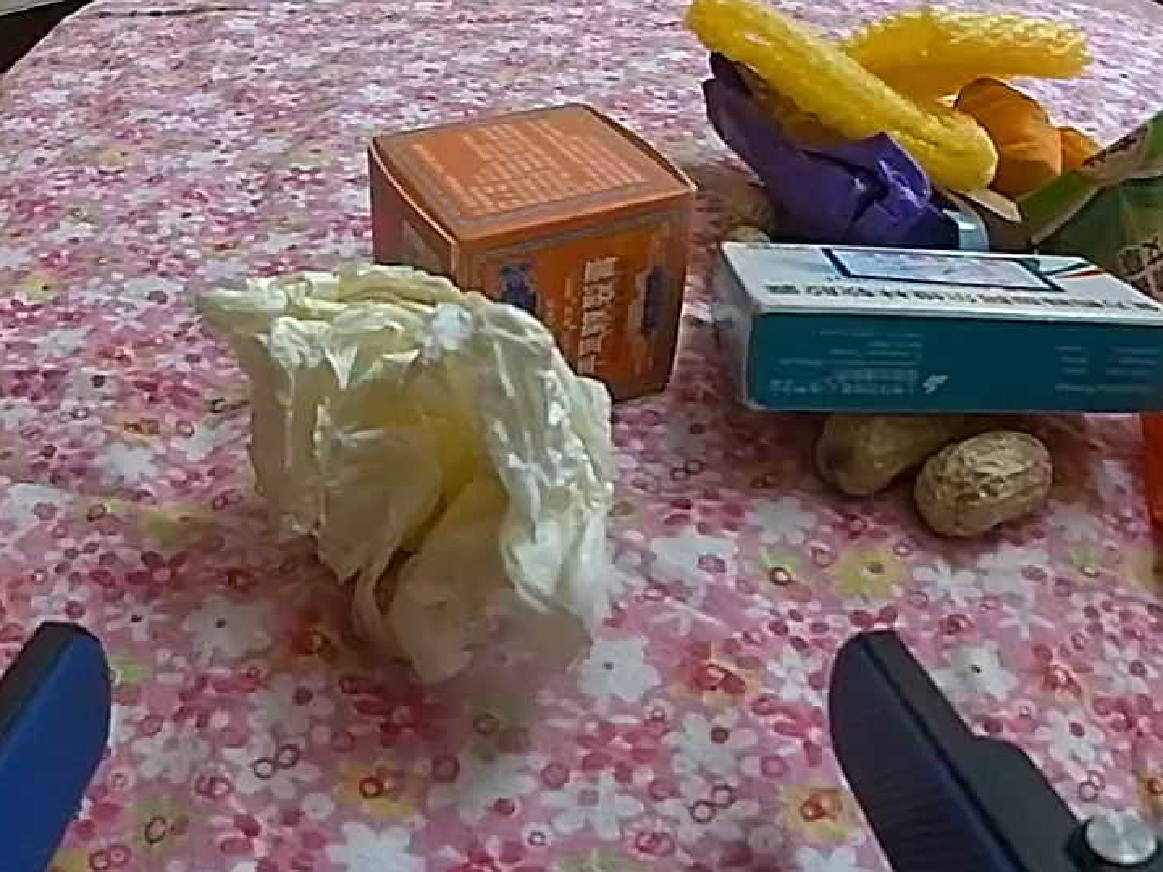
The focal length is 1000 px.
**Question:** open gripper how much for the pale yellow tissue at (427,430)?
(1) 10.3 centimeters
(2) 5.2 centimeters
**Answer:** 2

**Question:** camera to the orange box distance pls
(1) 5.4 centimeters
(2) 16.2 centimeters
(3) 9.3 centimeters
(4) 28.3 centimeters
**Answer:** 2

